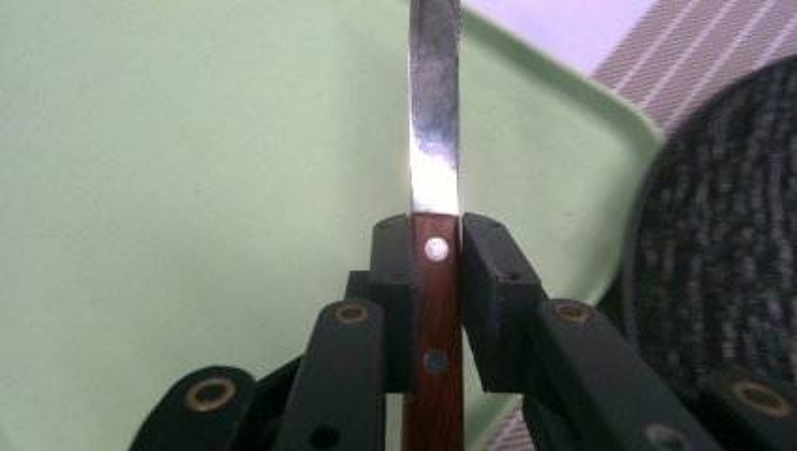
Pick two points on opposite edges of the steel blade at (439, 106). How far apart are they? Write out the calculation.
Physical span ~ 1.1 cm
Edge pixels: (410, 106), (457, 107)
Span in pixels = sqrt((457 - 410)**2 + (107 - 106)**2) = 47 px
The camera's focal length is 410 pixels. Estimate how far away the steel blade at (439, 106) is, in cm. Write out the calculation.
Depth = focal length * physical span / span in pixels = 410 * 1.1 / 47 = 9.6 cm
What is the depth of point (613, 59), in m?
0.181
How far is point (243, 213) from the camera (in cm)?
17.7
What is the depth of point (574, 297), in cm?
14.9
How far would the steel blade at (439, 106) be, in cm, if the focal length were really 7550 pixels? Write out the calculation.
Depth = focal length * physical span / span in pixels = 7550 * 1.1 / 47 = 176.7 cm
